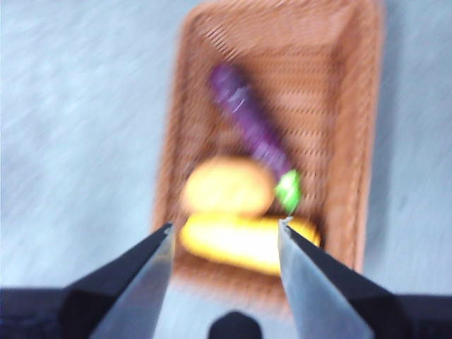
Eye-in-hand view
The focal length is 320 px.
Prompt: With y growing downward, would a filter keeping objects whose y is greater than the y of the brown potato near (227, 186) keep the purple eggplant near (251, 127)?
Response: no

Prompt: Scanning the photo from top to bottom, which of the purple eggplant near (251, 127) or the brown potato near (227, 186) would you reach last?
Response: the brown potato

